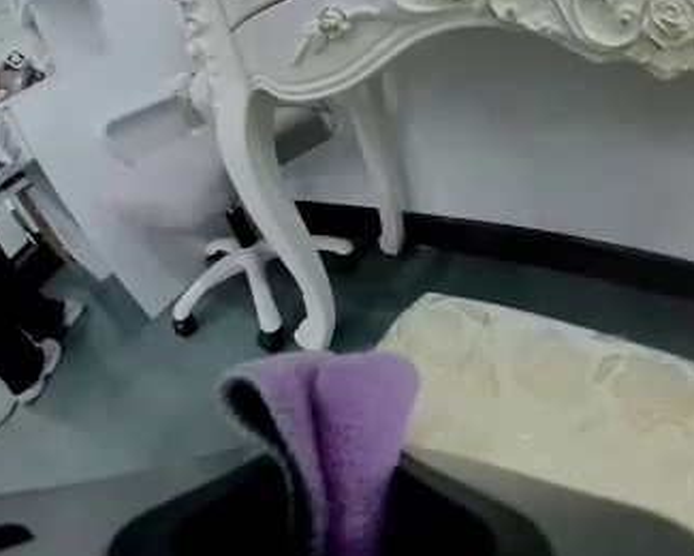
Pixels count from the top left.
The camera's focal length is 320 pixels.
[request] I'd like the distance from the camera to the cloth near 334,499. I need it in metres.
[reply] roughly 0.080 metres
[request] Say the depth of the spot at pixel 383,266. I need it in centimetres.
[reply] roughly 89.0 centimetres
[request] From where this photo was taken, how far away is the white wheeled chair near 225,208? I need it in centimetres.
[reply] roughly 54.0 centimetres
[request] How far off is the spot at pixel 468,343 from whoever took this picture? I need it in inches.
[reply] roughly 5.7 inches
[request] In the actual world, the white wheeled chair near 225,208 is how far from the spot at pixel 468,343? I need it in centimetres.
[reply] roughly 50.3 centimetres
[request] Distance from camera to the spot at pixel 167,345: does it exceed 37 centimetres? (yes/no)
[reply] yes
